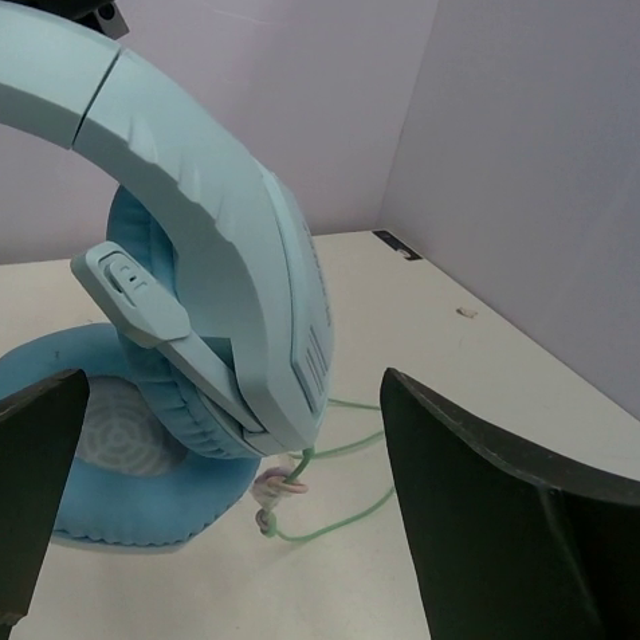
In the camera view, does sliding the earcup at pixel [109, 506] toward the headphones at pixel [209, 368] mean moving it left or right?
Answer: Right
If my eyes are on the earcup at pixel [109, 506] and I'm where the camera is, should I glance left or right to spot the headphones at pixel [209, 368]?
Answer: Right
